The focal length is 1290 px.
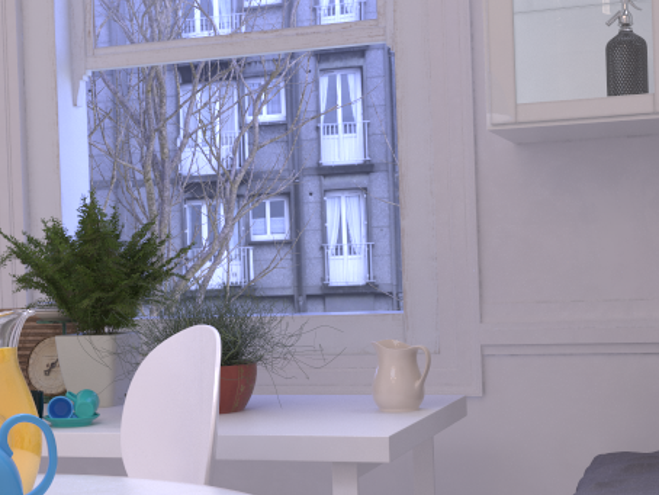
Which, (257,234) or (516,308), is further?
(257,234)

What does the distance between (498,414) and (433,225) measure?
0.52m

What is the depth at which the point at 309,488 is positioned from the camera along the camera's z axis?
3493 millimetres

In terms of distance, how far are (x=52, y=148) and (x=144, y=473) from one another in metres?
1.68

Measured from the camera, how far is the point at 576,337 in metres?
3.26

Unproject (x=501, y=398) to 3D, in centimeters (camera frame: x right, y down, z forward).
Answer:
(44, 39, 334)

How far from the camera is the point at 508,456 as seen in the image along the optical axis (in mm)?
3335

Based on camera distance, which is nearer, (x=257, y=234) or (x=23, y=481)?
(x=23, y=481)

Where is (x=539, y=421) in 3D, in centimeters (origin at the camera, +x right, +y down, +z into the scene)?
(54, 45, 331)

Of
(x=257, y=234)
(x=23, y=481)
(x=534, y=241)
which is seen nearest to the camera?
(x=23, y=481)

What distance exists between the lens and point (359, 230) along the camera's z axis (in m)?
6.93

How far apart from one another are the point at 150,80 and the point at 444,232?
84.2 inches

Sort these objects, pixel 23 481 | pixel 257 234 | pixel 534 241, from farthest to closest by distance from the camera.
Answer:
pixel 257 234
pixel 534 241
pixel 23 481

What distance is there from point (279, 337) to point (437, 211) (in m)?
0.57

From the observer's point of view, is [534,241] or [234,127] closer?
[534,241]

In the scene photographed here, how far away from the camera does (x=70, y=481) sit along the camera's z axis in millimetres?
1901

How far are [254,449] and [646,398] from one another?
1212mm

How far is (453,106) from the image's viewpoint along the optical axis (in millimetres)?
3375

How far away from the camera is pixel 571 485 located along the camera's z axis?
329cm

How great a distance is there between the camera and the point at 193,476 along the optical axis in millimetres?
2218

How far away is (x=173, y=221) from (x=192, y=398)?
5065 mm

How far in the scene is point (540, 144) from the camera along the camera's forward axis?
3.32 metres

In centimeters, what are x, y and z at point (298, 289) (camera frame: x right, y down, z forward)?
(-17, 23, 703)
